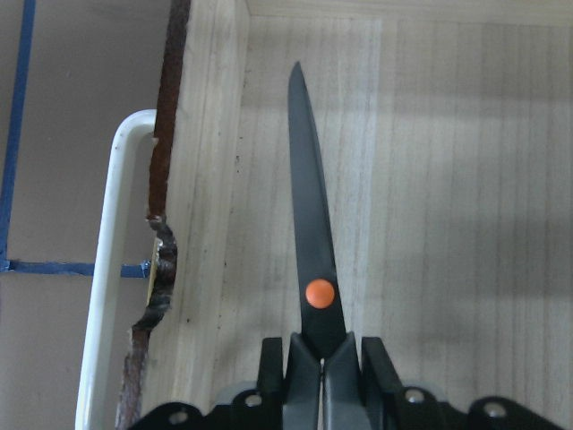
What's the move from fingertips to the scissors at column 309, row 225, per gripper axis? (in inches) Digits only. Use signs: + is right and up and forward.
[-0.2, +2.1, +0.1]
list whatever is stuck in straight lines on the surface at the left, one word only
Tape
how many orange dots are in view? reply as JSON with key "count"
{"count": 1}
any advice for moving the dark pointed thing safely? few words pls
Keep the tip away from people
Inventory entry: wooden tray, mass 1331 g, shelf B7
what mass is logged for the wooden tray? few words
1331 g
